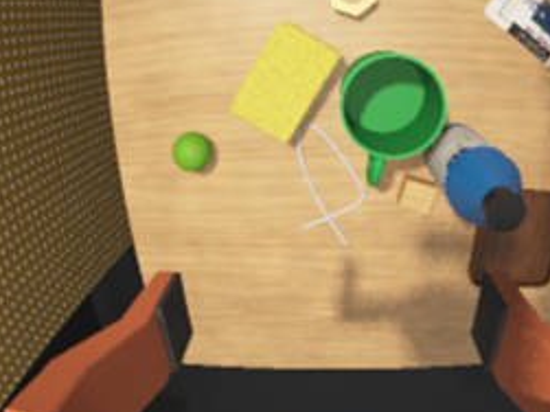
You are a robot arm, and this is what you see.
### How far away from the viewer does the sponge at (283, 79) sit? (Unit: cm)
36.5 cm

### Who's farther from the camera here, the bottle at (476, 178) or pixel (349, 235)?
pixel (349, 235)

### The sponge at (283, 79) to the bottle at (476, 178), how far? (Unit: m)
0.182 m

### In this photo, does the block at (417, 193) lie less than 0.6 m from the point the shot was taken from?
yes

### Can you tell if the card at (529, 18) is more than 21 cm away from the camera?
yes

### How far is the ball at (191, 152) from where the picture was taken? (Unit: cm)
40.0 cm

